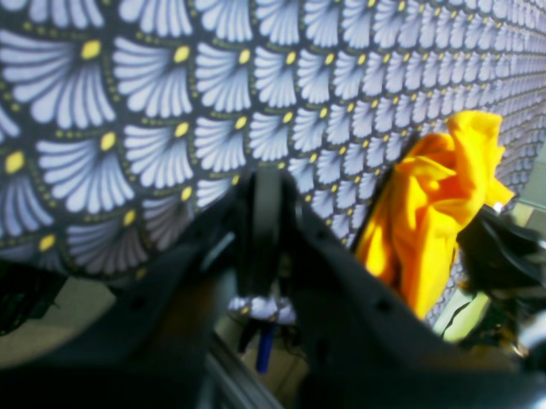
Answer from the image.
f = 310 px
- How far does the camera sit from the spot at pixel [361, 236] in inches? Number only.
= 10.7
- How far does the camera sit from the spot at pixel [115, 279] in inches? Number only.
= 4.9
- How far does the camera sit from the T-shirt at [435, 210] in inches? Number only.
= 9.8
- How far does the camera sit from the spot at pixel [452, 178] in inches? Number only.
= 9.9
